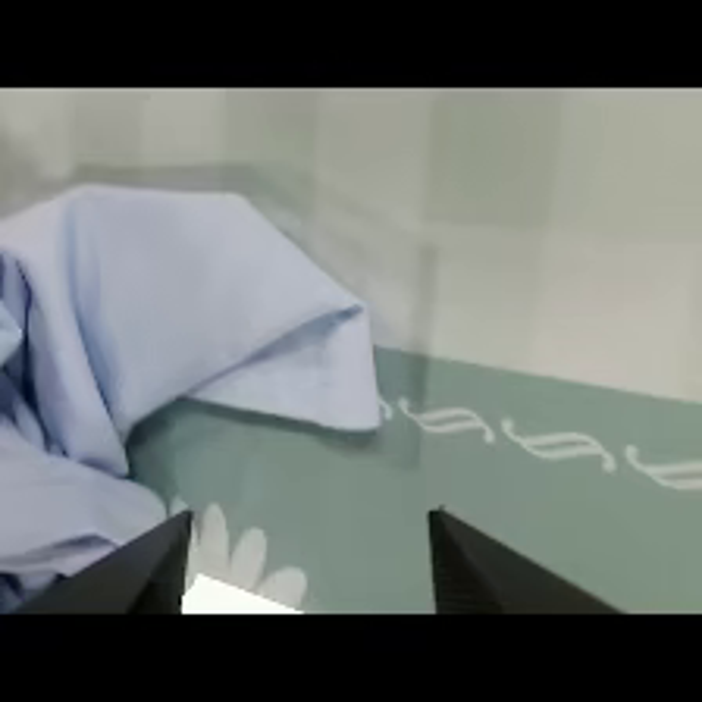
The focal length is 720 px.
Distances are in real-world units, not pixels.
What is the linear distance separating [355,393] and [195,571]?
0.384 feet

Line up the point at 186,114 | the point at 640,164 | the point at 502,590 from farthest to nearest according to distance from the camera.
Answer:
the point at 186,114 → the point at 640,164 → the point at 502,590

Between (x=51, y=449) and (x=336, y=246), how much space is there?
0.165m

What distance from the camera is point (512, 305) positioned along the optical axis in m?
0.226

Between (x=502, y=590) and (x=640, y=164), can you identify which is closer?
(x=502, y=590)

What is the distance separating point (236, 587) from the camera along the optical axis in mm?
304

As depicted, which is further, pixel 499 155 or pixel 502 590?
pixel 499 155

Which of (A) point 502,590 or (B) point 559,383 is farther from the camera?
(B) point 559,383

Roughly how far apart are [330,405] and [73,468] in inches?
4.85

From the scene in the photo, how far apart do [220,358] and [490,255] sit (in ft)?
0.372

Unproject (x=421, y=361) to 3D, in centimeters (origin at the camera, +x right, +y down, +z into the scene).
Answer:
(4.0, -1.0, 24.4)

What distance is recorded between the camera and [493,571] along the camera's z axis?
0.500 ft

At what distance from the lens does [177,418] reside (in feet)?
1.007

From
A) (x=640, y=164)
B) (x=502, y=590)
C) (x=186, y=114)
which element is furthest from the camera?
(x=186, y=114)

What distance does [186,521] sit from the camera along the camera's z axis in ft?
0.610

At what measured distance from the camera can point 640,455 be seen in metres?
0.213

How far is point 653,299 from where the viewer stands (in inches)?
8.08

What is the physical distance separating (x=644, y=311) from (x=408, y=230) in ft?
0.253

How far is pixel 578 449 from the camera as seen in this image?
0.222 m

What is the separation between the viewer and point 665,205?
201mm

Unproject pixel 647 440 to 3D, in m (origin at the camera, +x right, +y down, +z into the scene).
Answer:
(0.101, 0.015, 0.211)

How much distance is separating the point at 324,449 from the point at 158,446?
3.36 inches

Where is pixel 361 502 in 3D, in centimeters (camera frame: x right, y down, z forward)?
(2.1, 4.2, 26.4)
